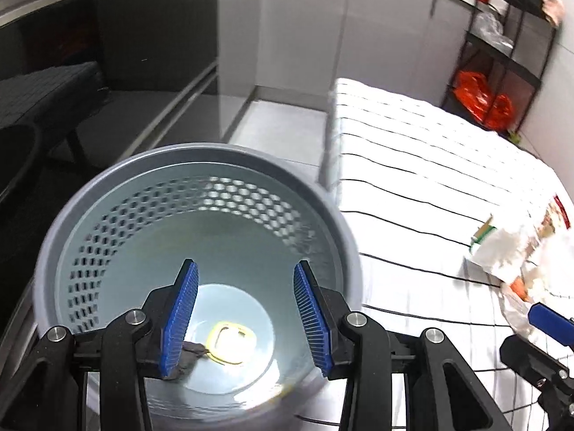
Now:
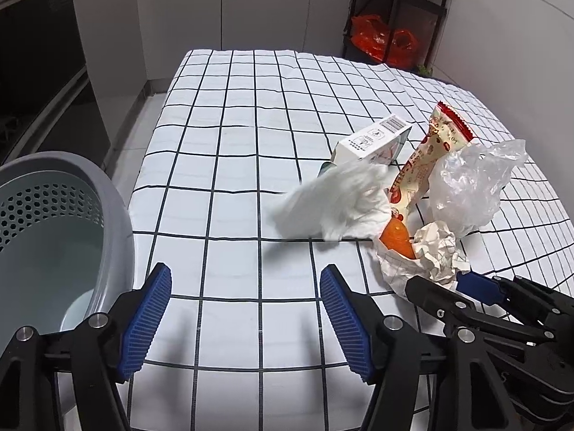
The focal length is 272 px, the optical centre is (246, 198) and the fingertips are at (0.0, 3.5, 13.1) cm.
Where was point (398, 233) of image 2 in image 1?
[519, 283]
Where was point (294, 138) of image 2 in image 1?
[452, 195]
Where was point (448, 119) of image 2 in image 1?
[558, 209]
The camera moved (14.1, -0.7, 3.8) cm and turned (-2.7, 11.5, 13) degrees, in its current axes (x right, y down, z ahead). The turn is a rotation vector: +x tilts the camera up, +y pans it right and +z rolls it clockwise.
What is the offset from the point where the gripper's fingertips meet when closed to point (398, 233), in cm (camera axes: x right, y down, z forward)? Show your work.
Match in image 1: (519, 283)
Lens distortion: too large to triangulate
Depth ≈ 18.0 cm
Right of the camera ≈ 11.3 cm
Down from the camera ≈ 2.6 cm
Offset = (right, down, depth) − fingertips = (11.3, 2.6, 18.0) − (0.0, 3.5, 13.1) = (11.3, -0.9, 4.9) cm
Would the fingertips close on that exact spot? no
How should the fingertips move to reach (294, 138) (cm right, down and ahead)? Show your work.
Match in image 1: (452, 195)
Lens distortion: too large to triangulate
Depth ≈ 28.5 cm
Right of the camera = (x − centre x) × depth ÷ focal length = (294 − 246) × 28.5 ÷ 272 = 5.0 cm
Down from the camera = (y − centre y) × depth ÷ focal length = (138 − 198) × 28.5 ÷ 272 = -6.3 cm
Offset = (right, down, depth) − fingertips = (5.0, -6.3, 28.5) − (0.0, 3.5, 13.1) = (5.0, -9.8, 15.4) cm
Would the fingertips close on that exact spot? no
